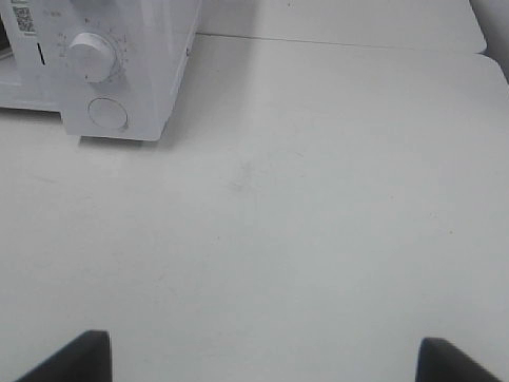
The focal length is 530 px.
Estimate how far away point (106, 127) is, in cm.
50.7
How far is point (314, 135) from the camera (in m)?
0.554
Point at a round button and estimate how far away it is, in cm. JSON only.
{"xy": [106, 113], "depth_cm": 49.6}
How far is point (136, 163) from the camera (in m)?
0.517
